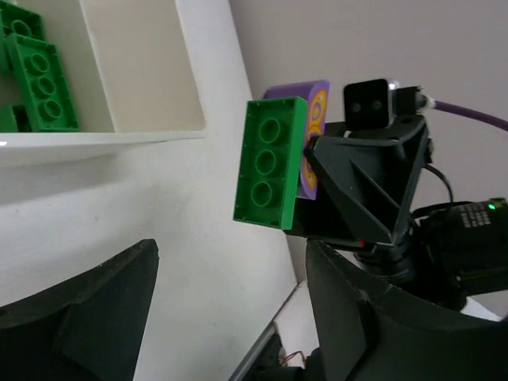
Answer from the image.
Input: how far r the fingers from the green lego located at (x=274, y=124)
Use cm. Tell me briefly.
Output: About 6.4 cm from the green lego located at (x=274, y=124).
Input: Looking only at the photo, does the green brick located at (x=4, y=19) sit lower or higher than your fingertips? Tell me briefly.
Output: In the photo, the green brick located at (x=4, y=19) appears higher than the fingertips.
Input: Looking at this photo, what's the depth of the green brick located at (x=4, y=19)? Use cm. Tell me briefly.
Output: Roughly 24.3 cm.
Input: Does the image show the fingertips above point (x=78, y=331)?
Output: Yes.
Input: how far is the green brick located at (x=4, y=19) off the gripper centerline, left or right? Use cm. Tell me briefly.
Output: Roughly 15.9 cm left for the green brick located at (x=4, y=19).
